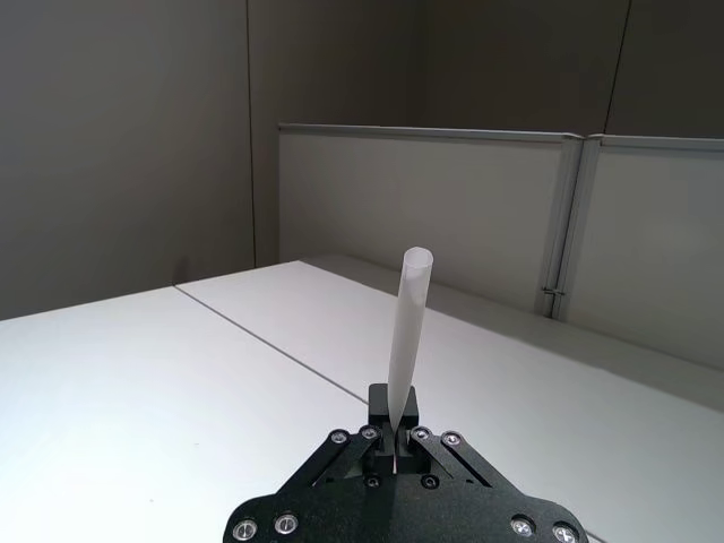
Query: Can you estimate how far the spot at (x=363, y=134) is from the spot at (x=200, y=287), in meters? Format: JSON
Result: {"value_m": 0.573}
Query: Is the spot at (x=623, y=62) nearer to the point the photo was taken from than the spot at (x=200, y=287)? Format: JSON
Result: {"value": false}
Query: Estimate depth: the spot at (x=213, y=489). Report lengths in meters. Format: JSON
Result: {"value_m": 0.441}
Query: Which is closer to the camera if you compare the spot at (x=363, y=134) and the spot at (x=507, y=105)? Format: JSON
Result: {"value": "spot at (x=363, y=134)"}
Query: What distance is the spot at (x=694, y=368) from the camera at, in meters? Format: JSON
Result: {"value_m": 0.781}
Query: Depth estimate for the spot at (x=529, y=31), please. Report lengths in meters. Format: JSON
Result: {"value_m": 2.078}
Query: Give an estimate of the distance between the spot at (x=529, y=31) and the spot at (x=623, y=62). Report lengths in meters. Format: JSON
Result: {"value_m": 0.448}
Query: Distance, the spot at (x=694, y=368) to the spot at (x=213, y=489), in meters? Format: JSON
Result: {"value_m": 0.812}
